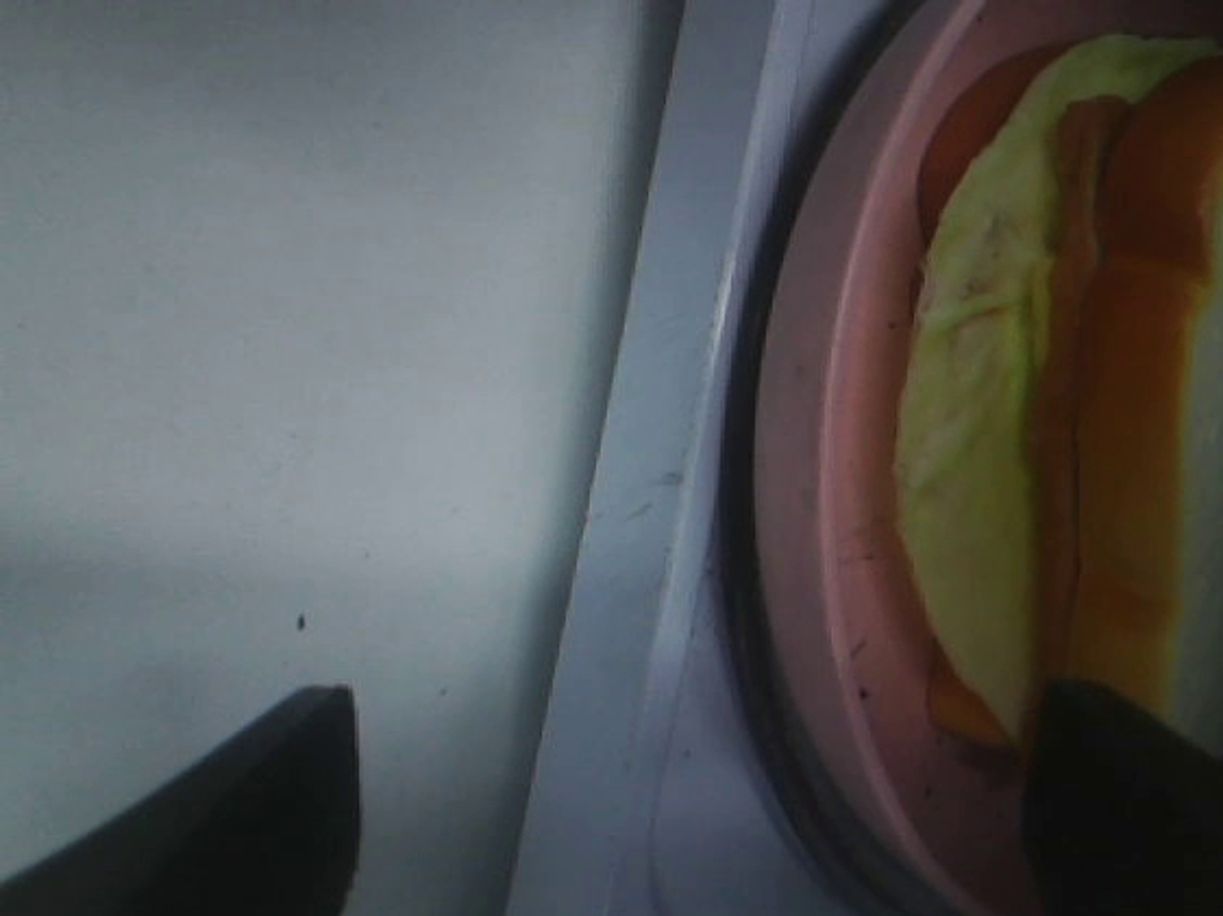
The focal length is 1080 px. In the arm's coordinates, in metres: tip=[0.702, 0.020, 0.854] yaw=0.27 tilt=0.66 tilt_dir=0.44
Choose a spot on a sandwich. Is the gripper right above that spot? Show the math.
Sandwich: at (1132, 370)
Going straight down, the gripper lands at: (335, 528)
Error right in the picture ≈ 0.108 m
Error up in the picture ≈ 0.031 m
Picture right, in the arm's axes = (cos(yaw), sin(yaw)) = (cos(0.27), sin(0.27)) = (0.964, 0.267)
Picture up, in the arm's axes = (-sin(yaw), cos(yaw)) = (-0.267, 0.964)
Move = error right · picture right + error up · picture up = 0.108 · (0.964, 0.267) + 0.031 · (-0.267, 0.964) = (0.096, 0.059) m
Goal = tip + move = (0.702, 0.020) + (0.096, 0.059) = (0.798, 0.079) m
Distance to move = √(0.096² + 0.059²) = 0.113 m
Lined up (within 0.02 m)? 0.113 ≥ 0.02, so no
